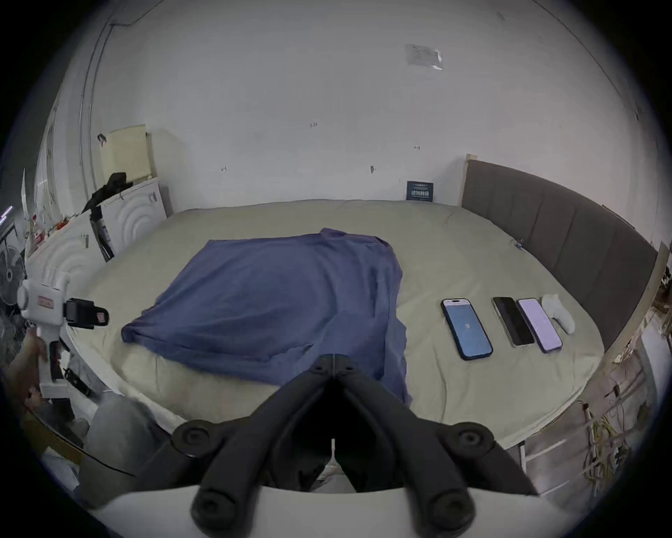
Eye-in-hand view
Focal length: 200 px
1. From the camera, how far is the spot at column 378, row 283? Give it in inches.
About 16.8 inches from the camera.
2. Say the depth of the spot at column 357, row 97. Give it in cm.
The camera is 84.0 centimeters from the spot at column 357, row 97.
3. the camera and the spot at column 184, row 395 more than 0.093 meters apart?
Yes.
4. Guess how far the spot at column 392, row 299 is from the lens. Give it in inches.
It's about 15.5 inches away.
